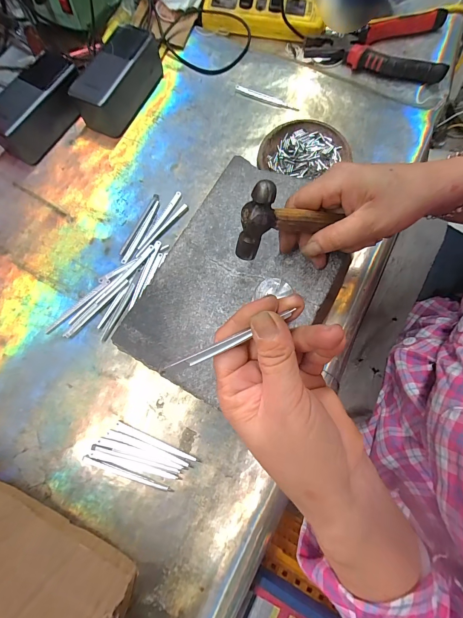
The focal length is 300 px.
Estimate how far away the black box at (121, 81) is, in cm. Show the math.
Endpoints: (152, 34), (87, 126)
True size ≈ 14.7 cm
Size in pixels = sqrt((152 - 87)^2 + (126 - 34)^2) = 113 px
Depth = focal length * true size / size in pixels = 300 * 14.7 / 113 = 39.0 cm
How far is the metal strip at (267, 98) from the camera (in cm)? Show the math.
Endpoints: (235, 88), (298, 110)
True size ≈ 9.2 cm
Size in pixels = sqrt((298 - 235)^2 + (110 - 88)^2) = 67 px
Depth = focal length * true size / size in pixels = 300 * 9.2 / 67 = 41.2 cm
